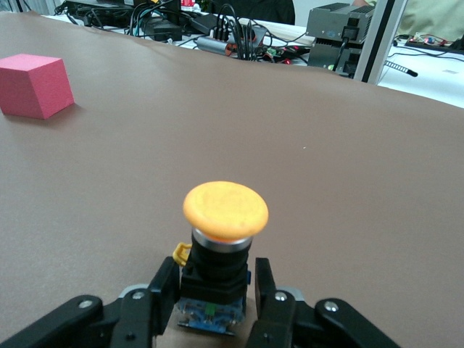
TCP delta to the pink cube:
0.220 meters to the left; 0.156 meters up; 0.170 meters forward
